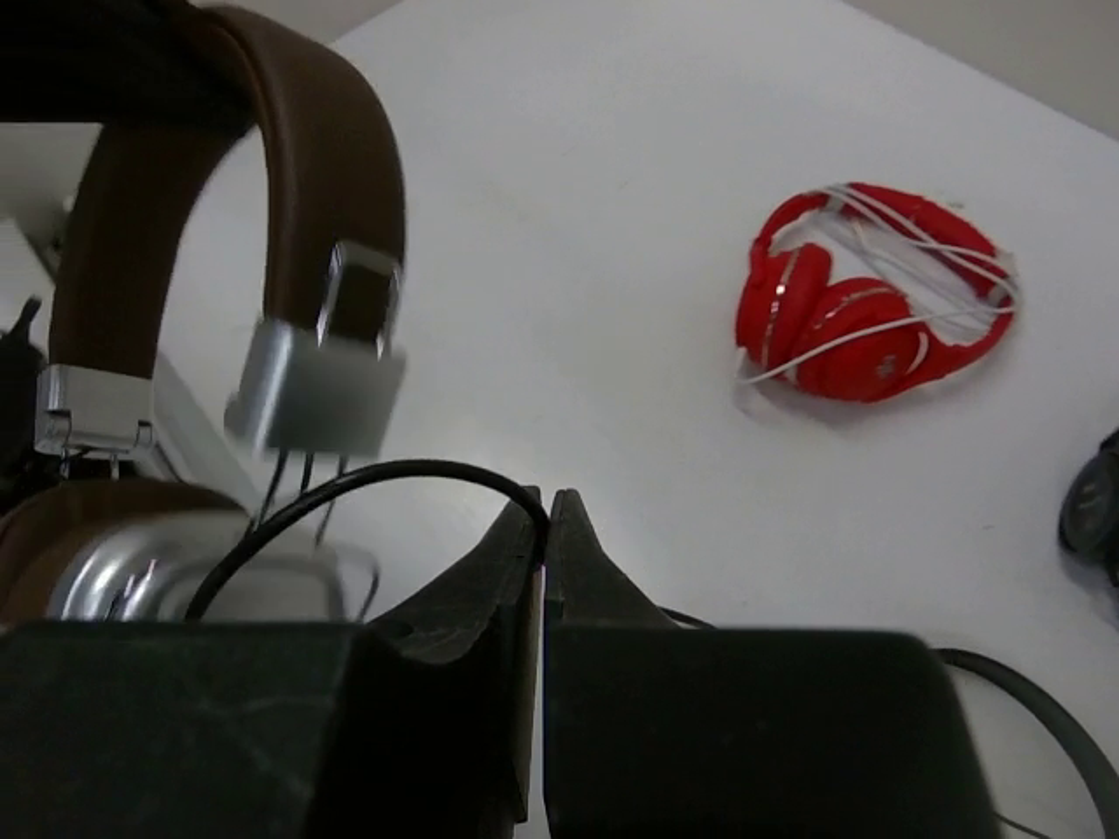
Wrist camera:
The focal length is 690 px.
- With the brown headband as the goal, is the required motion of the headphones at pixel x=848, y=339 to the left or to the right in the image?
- Left.
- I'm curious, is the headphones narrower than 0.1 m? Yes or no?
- No.
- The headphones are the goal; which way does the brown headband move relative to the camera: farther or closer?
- Farther.
